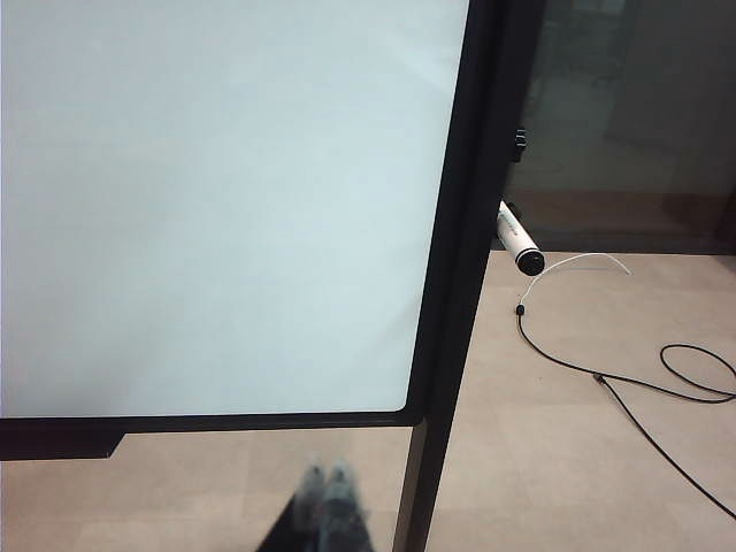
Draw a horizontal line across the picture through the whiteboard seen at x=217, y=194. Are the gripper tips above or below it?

The gripper tips appear below the whiteboard seen at x=217, y=194 in the picture.

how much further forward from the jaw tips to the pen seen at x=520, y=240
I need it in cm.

Still 21.5cm.

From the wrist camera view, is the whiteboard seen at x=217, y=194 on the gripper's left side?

yep

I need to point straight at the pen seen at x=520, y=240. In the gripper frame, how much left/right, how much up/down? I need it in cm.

To line the gripper up with the pen seen at x=520, y=240 in its own frame, it should move 9.1cm to the right and 6.4cm down.

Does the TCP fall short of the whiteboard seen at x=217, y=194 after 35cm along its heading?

nope

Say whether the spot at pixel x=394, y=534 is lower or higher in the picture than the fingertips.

The spot at pixel x=394, y=534 is lower in the picture.

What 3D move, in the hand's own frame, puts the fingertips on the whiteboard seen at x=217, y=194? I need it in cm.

It's 9.0cm to the left, 4.2cm down and 22.8cm forward.

